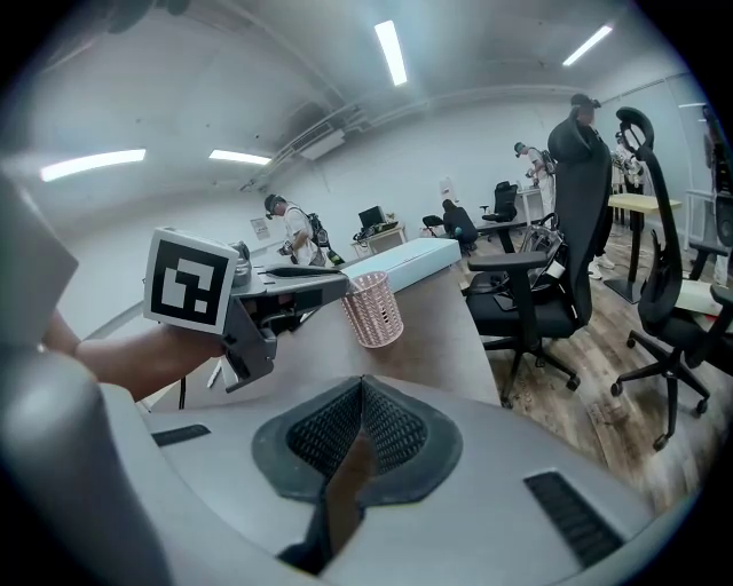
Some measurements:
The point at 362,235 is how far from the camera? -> ~3.08 metres
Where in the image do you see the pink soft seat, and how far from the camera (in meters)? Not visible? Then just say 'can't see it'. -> can't see it
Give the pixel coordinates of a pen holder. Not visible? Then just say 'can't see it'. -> 376,309
